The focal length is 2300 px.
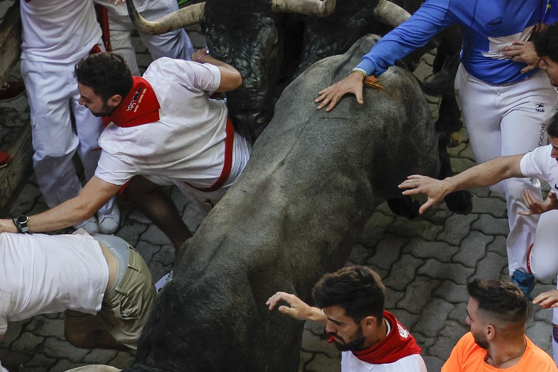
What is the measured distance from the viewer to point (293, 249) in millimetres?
13817

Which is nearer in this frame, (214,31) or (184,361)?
(184,361)

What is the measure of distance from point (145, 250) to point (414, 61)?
8.44ft

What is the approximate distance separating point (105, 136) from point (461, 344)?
13.3 ft

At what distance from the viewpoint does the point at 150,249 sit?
1763 cm

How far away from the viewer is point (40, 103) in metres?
16.5

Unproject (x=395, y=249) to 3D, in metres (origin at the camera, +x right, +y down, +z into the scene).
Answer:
(0.88, 0.48, 17.36)

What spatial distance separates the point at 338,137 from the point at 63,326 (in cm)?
316

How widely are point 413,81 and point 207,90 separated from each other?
1501 millimetres

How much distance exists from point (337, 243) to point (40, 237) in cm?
187

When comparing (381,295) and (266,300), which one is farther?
(266,300)

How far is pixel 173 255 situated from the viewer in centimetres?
1748

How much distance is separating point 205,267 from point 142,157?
1.77 metres

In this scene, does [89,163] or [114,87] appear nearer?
[114,87]

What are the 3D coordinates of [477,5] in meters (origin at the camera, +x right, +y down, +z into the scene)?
(1.29, -1.17, 14.93)

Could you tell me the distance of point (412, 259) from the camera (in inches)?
677

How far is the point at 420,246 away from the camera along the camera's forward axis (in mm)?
17392

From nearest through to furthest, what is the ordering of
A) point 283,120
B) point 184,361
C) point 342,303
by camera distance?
point 342,303
point 184,361
point 283,120

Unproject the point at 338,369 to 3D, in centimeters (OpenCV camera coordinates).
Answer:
(41, 128, 1602)

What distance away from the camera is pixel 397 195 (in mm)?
15841

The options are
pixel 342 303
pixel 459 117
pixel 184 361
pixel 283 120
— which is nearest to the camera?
pixel 342 303

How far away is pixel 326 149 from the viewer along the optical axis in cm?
1454

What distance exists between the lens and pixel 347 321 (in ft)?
35.5
